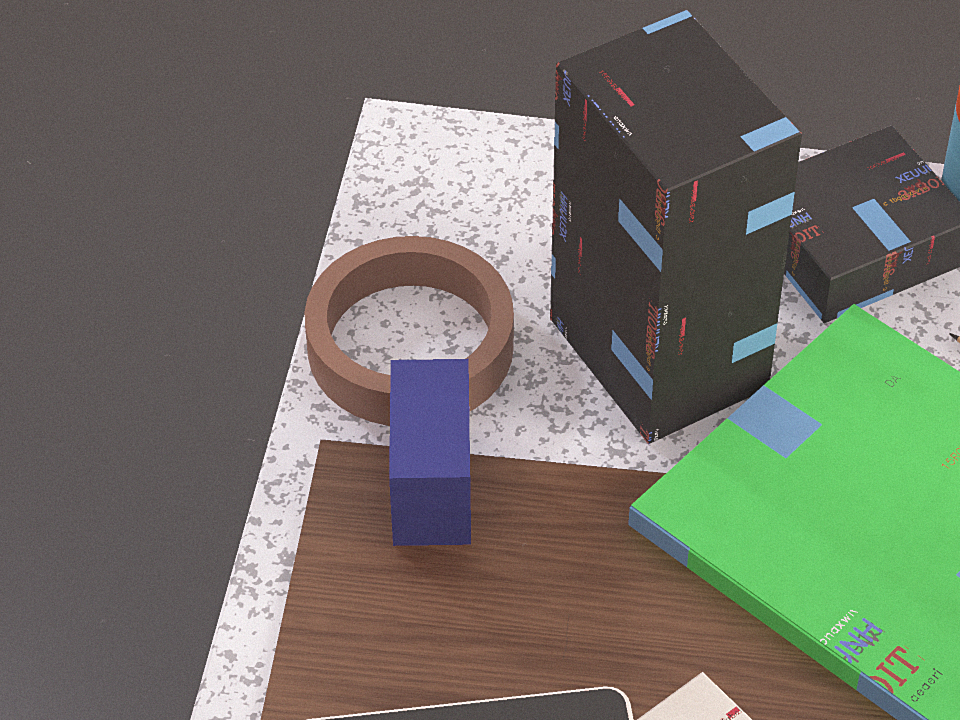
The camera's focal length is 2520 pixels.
Prompt: Now determine: the point at (x=111, y=68) or the box at (x=669, y=222), which is farther from the camera?
A. the box at (x=669, y=222)
B. the point at (x=111, y=68)
Response: B.

Prompt: Now determine: the point at (x=846, y=16) or the block at (x=430, y=452), which is farther from the camera?
A. the block at (x=430, y=452)
B. the point at (x=846, y=16)
Response: B.

Prompt: Now determine: the point at (x=54, y=227) or the point at (x=950, y=206), which is farther from the camera?
A. the point at (x=54, y=227)
B. the point at (x=950, y=206)
Response: A.

Prompt: Now determine: the point at (x=144, y=6) or the point at (x=904, y=554), which is farther from the camera?
A. the point at (x=144, y=6)
B. the point at (x=904, y=554)
Response: A.

Prompt: What depth does the camera see the point at (x=322, y=505) at?
A. 4456 millimeters
B. 1118 millimeters
C. 8895 millimeters
D. 2232 millimeters
Response: B.

Prompt: From the block at (x=430, y=452), how far is the point at (x=54, y=227)?
A. 572 millimeters
B. 1163 millimeters
Response: B.

